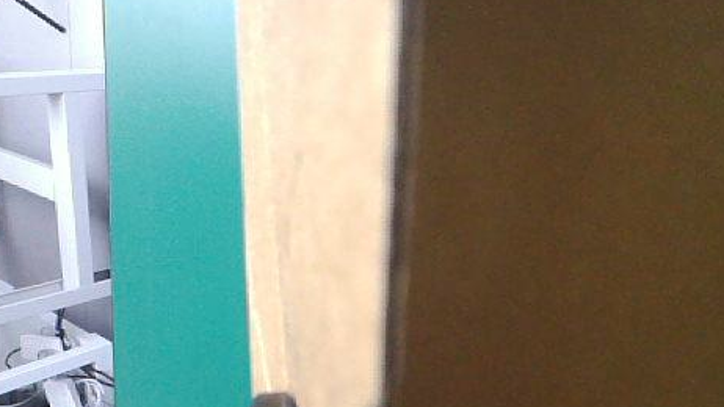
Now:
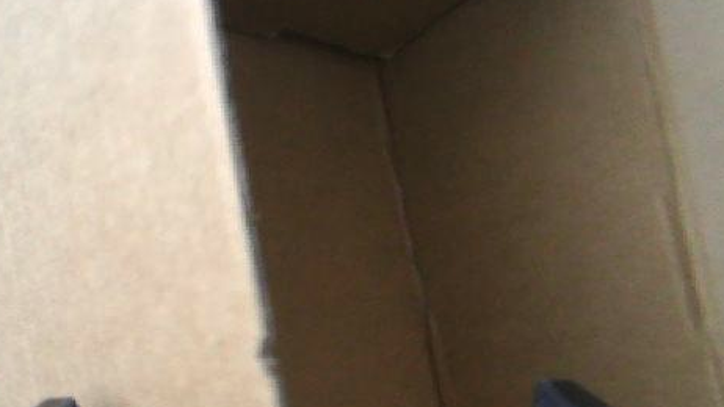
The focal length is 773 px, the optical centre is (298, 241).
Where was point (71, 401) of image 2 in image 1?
on the gripper
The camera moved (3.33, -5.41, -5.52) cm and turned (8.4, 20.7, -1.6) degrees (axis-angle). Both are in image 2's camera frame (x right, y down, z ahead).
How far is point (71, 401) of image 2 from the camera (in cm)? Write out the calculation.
In image 1: it moves with the camera, so can't triangulate
Depth by eye ≈ 11.4 cm
